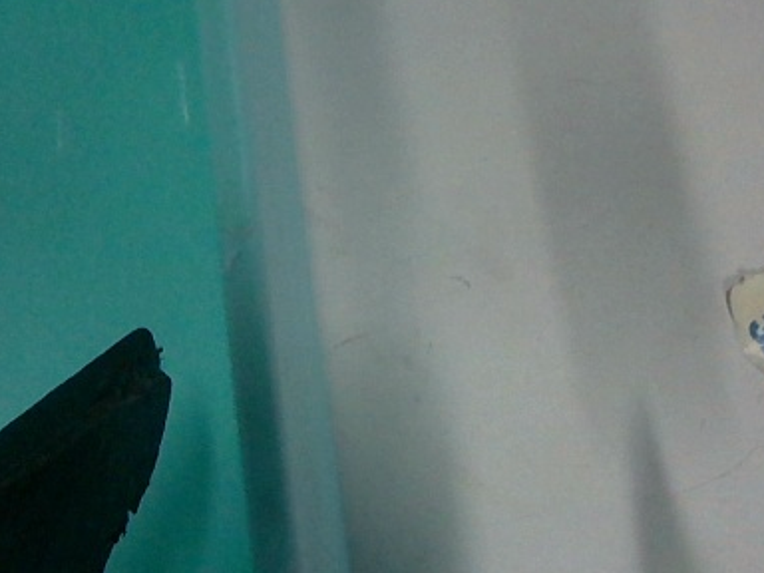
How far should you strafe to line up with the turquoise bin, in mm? left by 97 millimetres
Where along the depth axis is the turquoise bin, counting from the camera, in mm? around 176 millimetres
